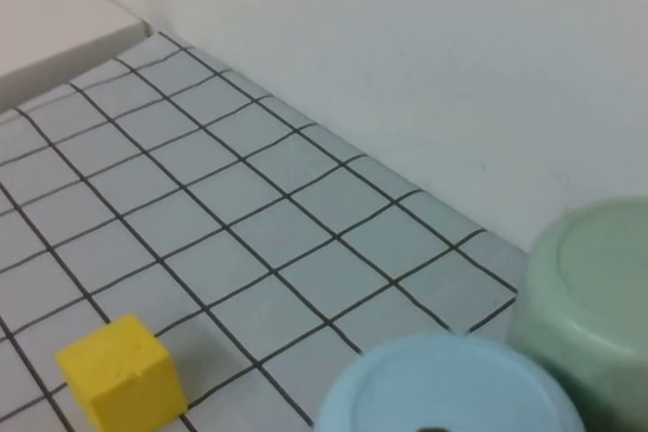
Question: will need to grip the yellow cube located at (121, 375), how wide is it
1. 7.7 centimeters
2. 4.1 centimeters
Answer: 2. 4.1 centimeters

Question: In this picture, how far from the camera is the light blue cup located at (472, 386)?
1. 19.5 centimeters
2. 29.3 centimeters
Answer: 1. 19.5 centimeters

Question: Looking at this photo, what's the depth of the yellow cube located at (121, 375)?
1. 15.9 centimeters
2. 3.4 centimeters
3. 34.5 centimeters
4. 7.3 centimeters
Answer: 3. 34.5 centimeters

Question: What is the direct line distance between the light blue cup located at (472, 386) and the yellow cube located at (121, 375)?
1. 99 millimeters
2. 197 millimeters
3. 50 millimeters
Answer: 2. 197 millimeters

